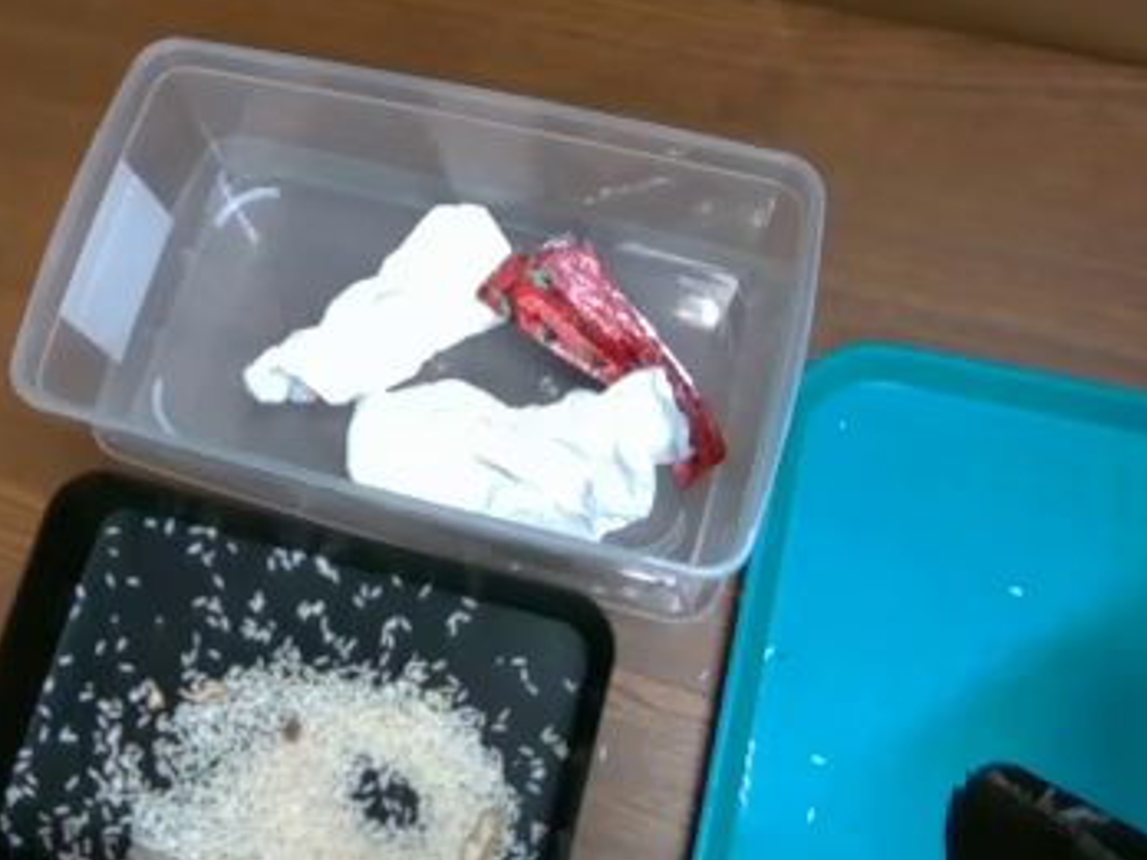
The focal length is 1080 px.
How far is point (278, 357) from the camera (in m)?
0.503
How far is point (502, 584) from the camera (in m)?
0.498
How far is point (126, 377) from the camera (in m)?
0.539
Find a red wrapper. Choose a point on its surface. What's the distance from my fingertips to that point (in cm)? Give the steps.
Where the fingertips would meet: pixel (433, 805), depth ≈ 9.5 cm
Red wrapper: pixel (552, 291), depth ≈ 51.1 cm
Forward = object depth − fingertip depth = 51.1 − 9.5 = 41.6 cm
Right of the fingertips ≈ 5.2 cm
Down from the fingertips ≈ -9.8 cm
Total distance = √(forward² + right² + down²) = √(41.6² + 5.2² + (-9.8)²) = 43.1 cm
